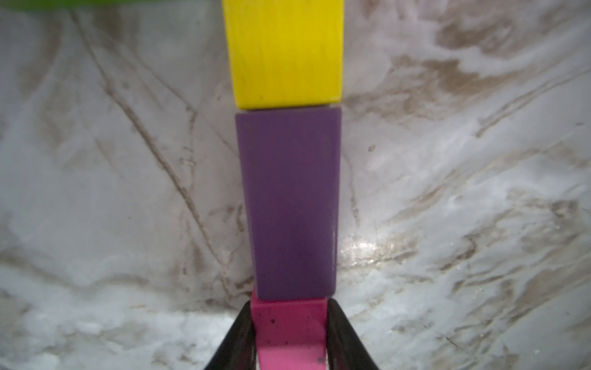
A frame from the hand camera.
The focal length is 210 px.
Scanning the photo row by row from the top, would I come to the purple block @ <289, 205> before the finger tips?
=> Yes
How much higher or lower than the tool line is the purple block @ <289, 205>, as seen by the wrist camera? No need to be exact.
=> Up by 0.06m
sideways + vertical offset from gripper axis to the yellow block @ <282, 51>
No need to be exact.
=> Left by 0.00m; up by 0.09m
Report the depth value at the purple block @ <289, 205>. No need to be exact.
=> About 0.06m
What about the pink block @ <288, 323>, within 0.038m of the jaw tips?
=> Yes
